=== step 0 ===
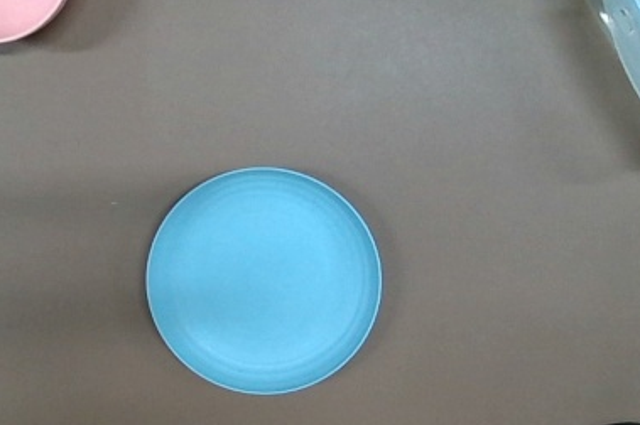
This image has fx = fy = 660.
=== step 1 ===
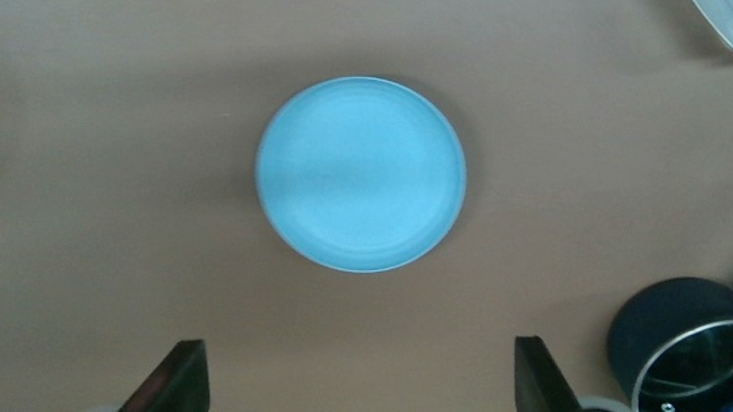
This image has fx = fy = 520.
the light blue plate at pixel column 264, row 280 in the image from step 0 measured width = 0.203m
